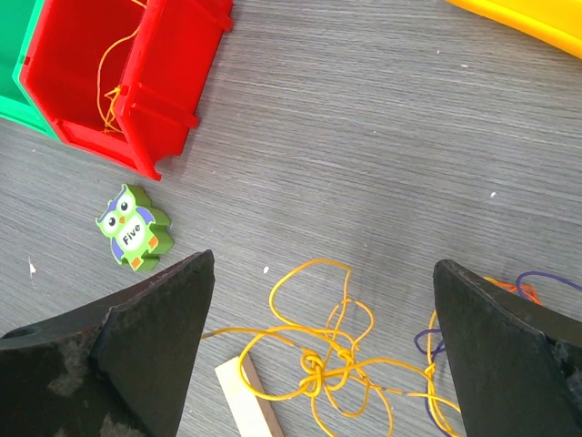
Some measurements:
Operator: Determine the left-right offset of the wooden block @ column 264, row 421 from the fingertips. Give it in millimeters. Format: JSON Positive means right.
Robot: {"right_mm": -44}
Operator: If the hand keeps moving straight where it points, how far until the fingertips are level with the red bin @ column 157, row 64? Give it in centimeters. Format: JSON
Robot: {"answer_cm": 18.8}
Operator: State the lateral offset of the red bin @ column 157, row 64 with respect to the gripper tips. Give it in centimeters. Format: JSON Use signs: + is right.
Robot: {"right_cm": -12.4}
